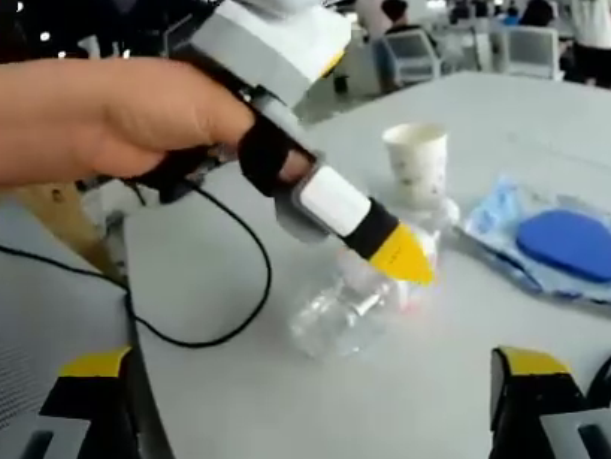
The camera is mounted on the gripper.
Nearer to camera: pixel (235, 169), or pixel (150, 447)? Pixel (150, 447).
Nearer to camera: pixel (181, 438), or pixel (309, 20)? Pixel (309, 20).
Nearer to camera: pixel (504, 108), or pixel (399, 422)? Pixel (399, 422).
